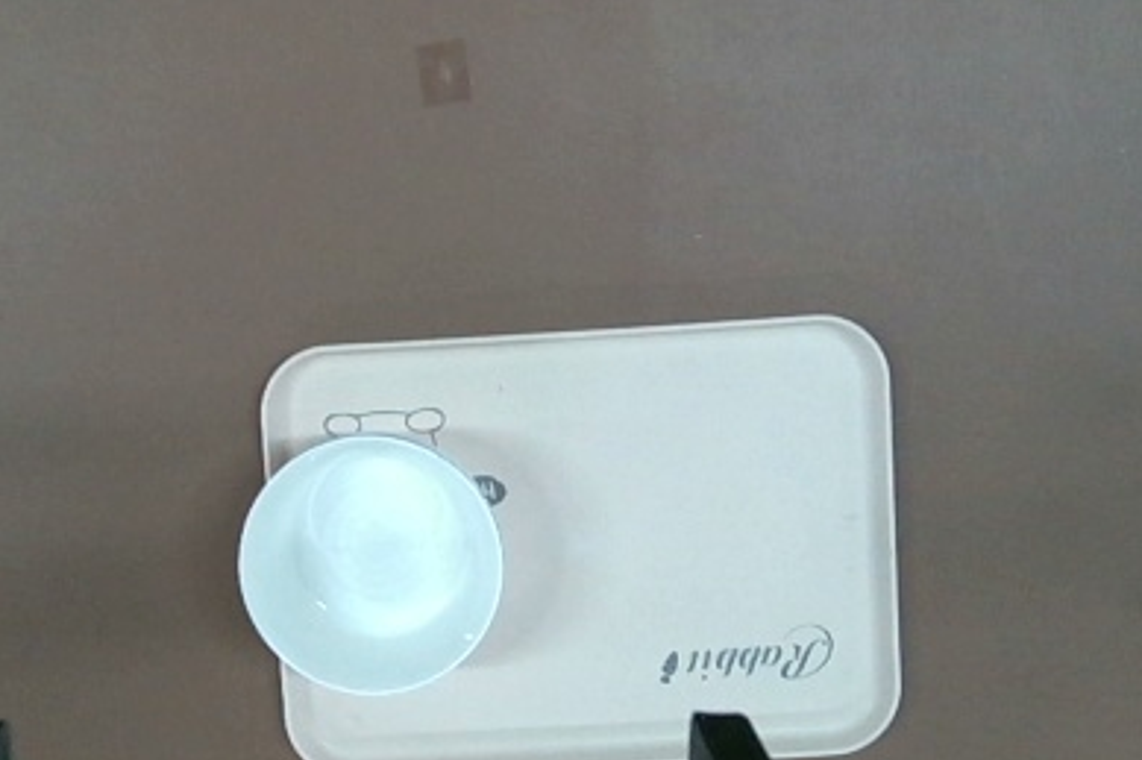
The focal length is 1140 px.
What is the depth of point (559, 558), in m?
0.568
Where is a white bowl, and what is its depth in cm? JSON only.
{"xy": [371, 561], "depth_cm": 55.3}
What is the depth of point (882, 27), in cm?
54.7
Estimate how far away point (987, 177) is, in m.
0.550
